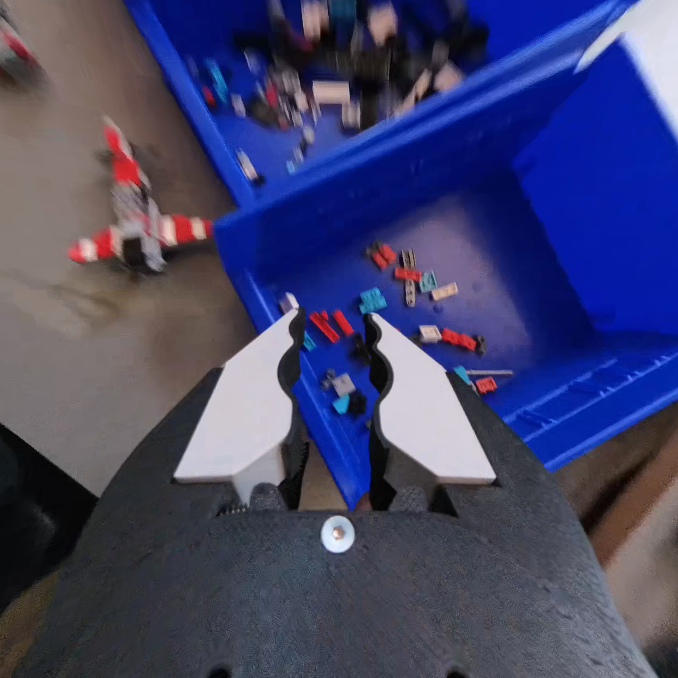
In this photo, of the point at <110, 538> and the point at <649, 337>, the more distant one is the point at <649, 337>.
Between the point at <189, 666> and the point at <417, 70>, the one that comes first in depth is the point at <189, 666>.
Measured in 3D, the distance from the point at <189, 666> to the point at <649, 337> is 0.33 m.
